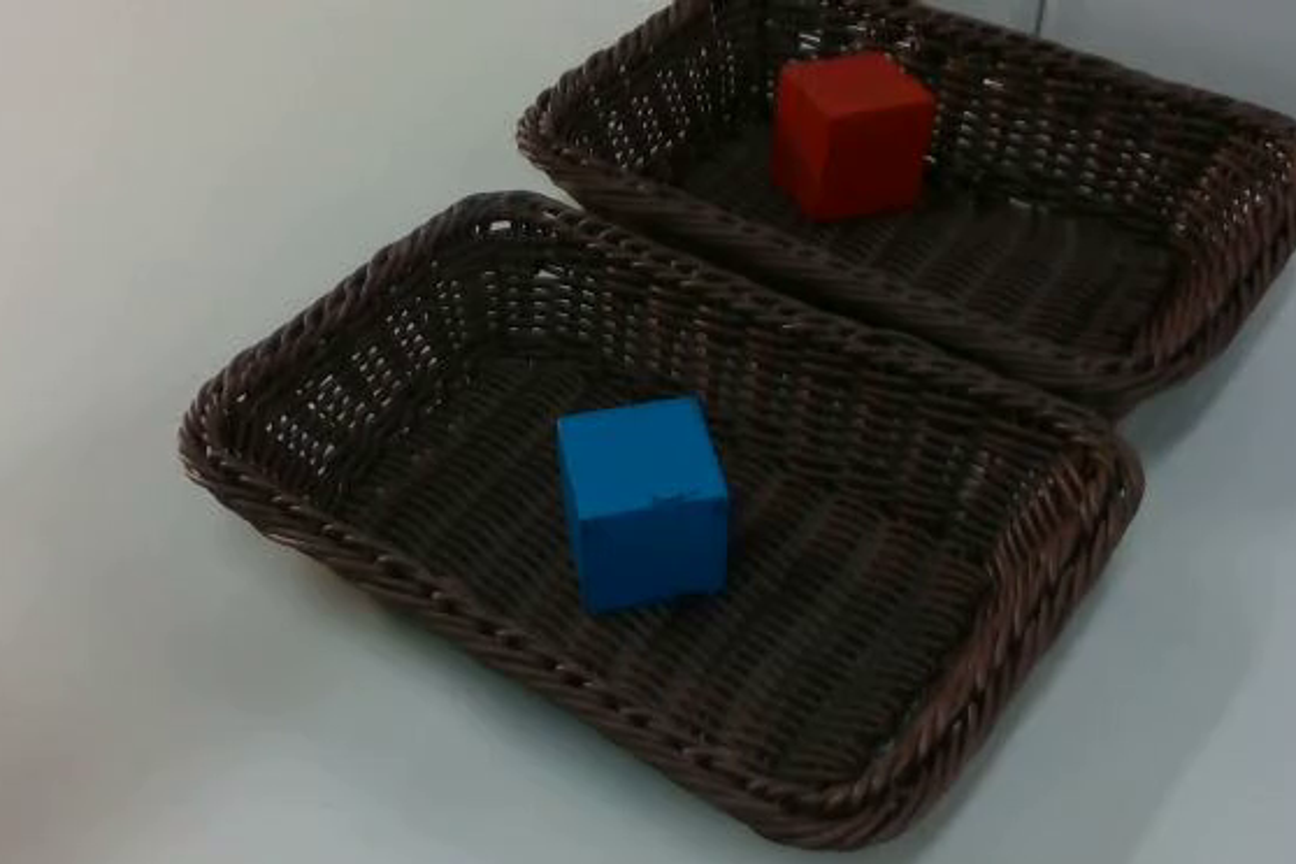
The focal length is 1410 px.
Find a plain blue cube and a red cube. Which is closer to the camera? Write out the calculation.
Plain blue cube: pixel (642, 477), depth ≈ 46.3 cm
Red cube: pixel (853, 121), depth ≈ 58.4 cm
Comparison: 46.3 < 58.4
Closer: plain blue cube
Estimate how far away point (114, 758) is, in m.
0.478
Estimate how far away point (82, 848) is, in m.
0.455
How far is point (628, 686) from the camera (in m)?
0.467
